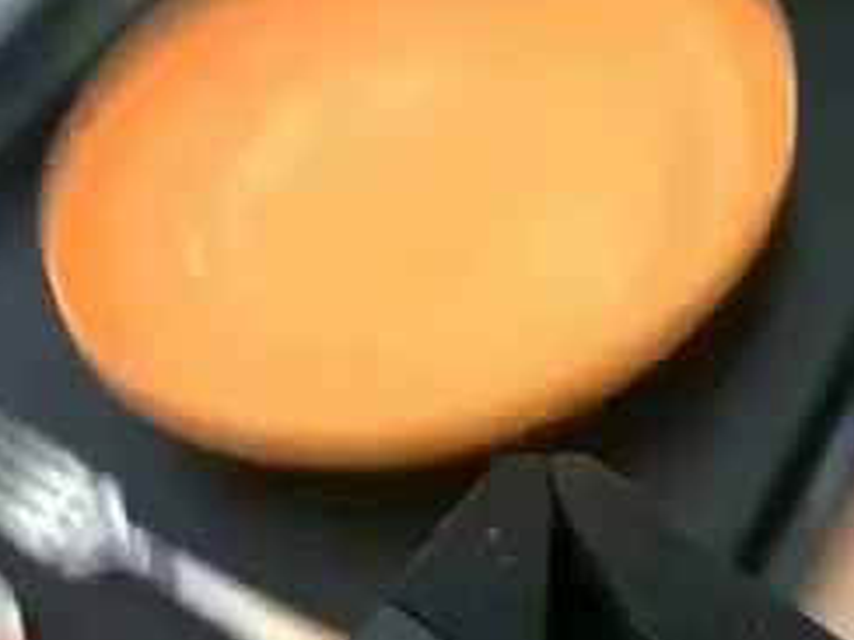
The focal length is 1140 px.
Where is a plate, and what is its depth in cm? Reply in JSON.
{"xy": [421, 173], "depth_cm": 42.5}
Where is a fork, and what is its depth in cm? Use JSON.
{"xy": [19, 477], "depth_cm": 38.1}
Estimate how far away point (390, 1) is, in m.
0.460
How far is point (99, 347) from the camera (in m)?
0.368
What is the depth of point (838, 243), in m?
0.362
